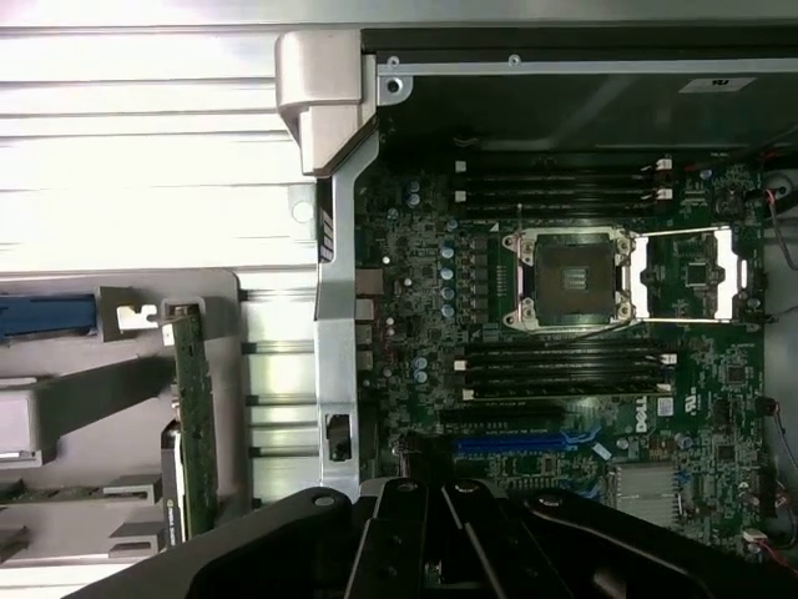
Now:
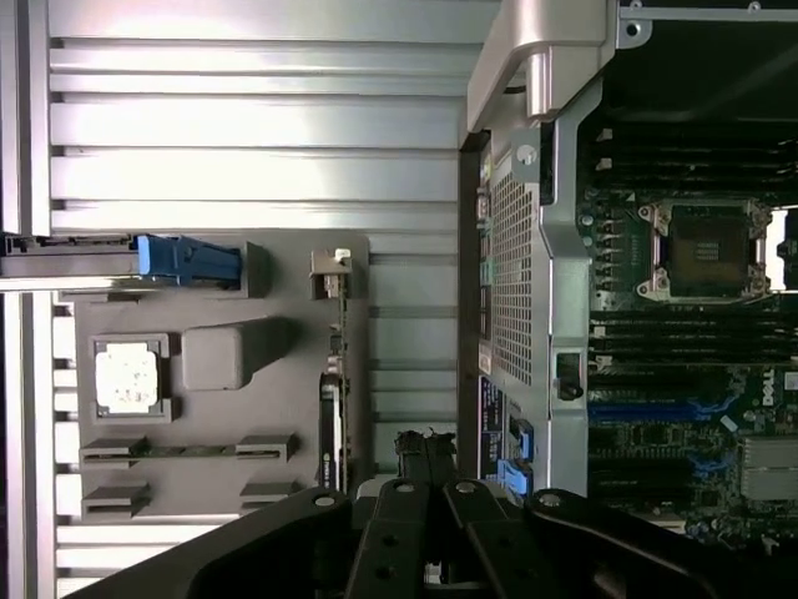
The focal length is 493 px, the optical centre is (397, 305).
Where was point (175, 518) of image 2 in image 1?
[54, 559]
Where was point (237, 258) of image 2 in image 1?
[91, 304]
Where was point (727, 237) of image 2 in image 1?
[594, 264]
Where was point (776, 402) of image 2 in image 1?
[649, 428]
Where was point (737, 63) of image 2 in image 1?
[549, 103]
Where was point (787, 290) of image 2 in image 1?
[651, 317]
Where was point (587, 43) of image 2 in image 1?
[346, 101]
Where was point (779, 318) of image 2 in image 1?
[650, 345]
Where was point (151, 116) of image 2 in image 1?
[18, 160]
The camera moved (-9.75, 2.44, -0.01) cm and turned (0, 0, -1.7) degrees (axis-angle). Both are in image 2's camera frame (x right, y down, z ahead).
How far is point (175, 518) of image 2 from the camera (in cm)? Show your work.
In image 1: (54, 559)
Lens distortion: small
Without the rotation = (54, 559) rotated by (0, 0, 1.7) degrees = (47, 549)
Shift in x = 47 - 175 = -128 px
Pixels from centre = 47 - 397 = -350 px
Depth = (focal length × move right - pixels from centre × move ahead) / shift = (493 × (-9.75) - (-350) × (-0.01)) / (-128) = (-4806.75 - 3.5) / (-128) = -4810.25 / (-128) = 37.6 cm
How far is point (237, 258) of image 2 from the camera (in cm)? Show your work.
In image 1: (91, 304)
Lens distortion: small
Without the rotation = (91, 304) rotated by (0, 0, 1.7) degrees = (91, 295)
Shift in x = 91 - 237 = -146 px
Pixels from centre = 91 - 397 = -306 px
Depth = (focal length × move right - pixels from centre × move ahead) / shift = (493 × (-9.75) - (-306) × (-0.01)) / (-146) = (-4806.75 - 3.06) / (-146) = -4809.81 / (-146) = 32.9 cm
